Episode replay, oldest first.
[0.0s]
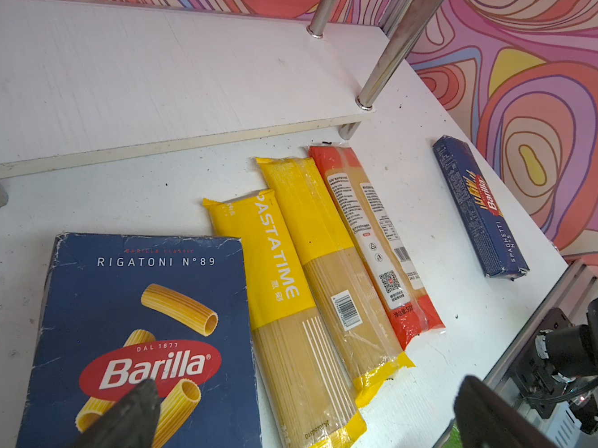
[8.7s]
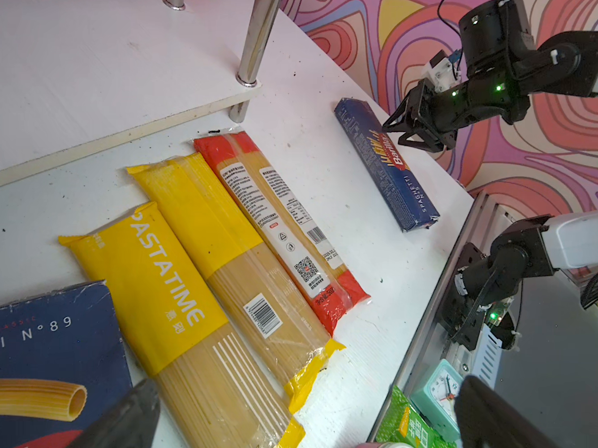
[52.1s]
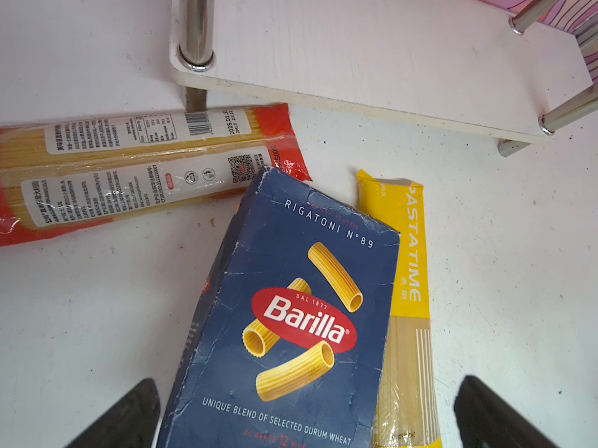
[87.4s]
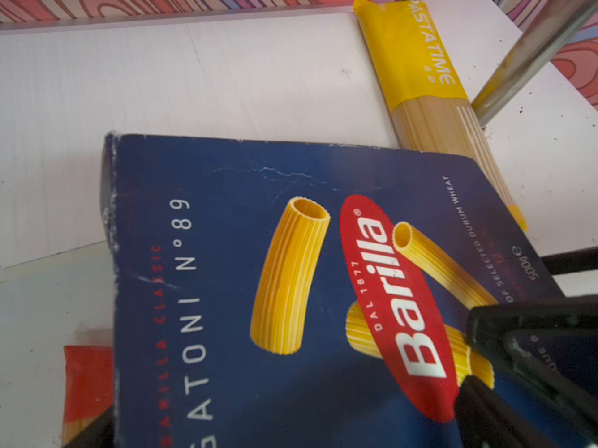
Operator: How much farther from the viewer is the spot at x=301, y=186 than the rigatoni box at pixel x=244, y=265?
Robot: 2.8 cm
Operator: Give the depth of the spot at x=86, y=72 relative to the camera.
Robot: 25.4 cm
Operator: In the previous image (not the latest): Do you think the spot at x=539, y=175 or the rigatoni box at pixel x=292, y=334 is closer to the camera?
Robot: the rigatoni box at pixel x=292, y=334
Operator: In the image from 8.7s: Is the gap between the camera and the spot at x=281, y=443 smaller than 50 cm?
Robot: yes
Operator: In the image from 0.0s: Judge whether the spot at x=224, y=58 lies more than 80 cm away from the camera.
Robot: no
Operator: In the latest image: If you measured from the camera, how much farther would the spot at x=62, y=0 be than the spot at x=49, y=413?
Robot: 16.7 cm
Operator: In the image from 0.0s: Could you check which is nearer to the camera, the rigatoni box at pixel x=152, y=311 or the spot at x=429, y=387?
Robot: the rigatoni box at pixel x=152, y=311
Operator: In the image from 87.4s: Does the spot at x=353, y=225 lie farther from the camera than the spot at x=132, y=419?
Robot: yes
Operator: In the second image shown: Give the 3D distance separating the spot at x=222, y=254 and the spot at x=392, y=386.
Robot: 25.3 cm
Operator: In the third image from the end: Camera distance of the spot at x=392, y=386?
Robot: 36.3 cm
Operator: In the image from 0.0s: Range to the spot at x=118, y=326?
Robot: 21.8 cm
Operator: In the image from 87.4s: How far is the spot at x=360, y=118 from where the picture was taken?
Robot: 28.5 cm
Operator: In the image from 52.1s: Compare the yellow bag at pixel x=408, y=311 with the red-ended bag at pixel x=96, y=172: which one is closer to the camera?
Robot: the red-ended bag
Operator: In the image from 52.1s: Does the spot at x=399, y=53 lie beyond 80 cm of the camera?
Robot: no
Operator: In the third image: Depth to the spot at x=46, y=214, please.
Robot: 22.7 cm
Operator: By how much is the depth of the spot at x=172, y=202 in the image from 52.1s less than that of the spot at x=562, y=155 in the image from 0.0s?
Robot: 35.2 cm
